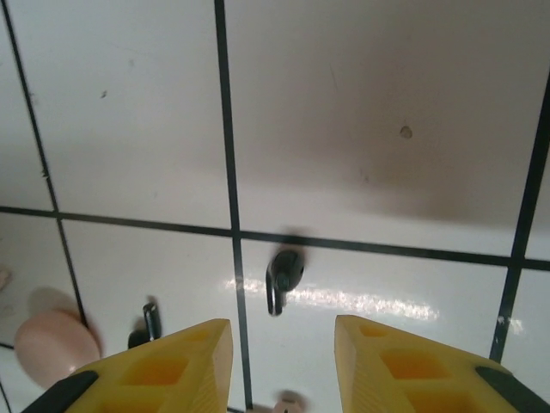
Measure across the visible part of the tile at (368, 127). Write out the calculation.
Physical size ≈ 9.5 cm
Edge pixels: (235, 127), (535, 127)
Apparent size = 535 - 235 = 300 px
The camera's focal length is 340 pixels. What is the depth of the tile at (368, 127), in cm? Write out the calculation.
Depth = focal length * physical size / apparent size = 340 * 9.5 / 300 = 10.8 cm
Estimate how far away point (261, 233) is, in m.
0.14
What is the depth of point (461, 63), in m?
0.10
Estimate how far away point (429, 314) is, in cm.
12.5
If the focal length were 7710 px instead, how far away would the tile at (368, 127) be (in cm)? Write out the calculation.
Depth = focal length * physical size / apparent size = 7710 * 9.5 / 300 = 244.2 cm
